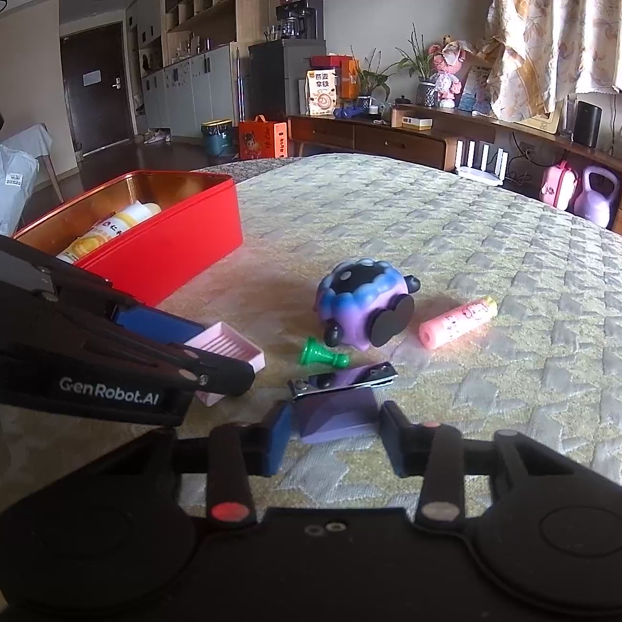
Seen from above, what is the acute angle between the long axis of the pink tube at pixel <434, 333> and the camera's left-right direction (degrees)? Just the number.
22
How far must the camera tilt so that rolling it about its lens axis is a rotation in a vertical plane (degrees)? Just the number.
38
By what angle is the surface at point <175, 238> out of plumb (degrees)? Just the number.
0
